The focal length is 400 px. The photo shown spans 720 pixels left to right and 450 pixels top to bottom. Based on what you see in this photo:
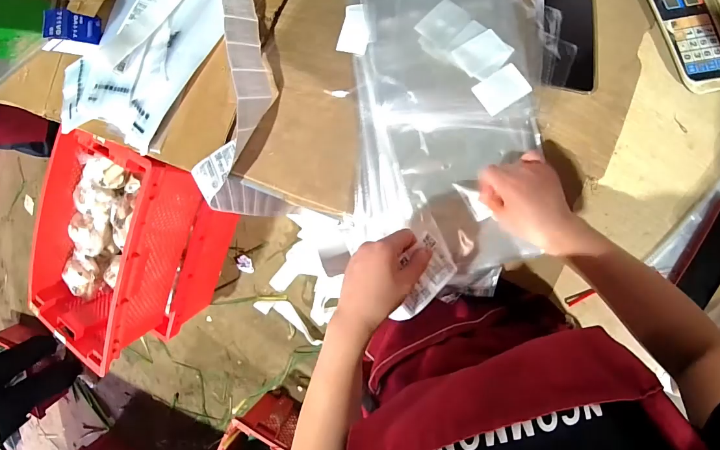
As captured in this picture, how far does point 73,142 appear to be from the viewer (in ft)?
2.990

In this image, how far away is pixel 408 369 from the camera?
43.4 cm

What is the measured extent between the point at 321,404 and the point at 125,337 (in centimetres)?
91.5

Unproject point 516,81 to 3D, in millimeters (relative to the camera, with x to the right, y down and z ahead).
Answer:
(174, -171, 415)

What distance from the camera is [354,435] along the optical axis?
289mm

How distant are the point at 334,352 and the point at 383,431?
120 millimetres

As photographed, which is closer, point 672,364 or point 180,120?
point 672,364

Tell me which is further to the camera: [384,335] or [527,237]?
[384,335]

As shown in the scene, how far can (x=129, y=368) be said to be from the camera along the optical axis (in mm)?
1724

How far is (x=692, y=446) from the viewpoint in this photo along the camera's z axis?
13.5 cm

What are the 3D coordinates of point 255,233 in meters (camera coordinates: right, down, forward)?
(-0.399, 0.026, 1.501)

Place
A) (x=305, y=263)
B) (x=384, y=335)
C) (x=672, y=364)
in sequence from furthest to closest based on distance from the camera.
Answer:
(x=305, y=263), (x=384, y=335), (x=672, y=364)

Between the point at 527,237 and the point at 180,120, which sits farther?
the point at 180,120

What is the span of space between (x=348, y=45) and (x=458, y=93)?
15.5 cm

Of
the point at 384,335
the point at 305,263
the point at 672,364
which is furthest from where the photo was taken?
the point at 305,263

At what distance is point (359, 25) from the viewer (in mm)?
475

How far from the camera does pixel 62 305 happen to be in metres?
1.048

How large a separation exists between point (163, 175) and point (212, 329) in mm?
906

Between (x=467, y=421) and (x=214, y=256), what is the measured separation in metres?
1.359

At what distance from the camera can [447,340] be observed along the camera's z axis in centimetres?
43.8

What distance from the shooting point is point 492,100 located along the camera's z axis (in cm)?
42.2

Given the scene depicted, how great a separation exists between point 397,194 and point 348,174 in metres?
0.069

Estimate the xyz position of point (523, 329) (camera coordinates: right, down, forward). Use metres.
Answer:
(0.186, 0.115, 0.416)
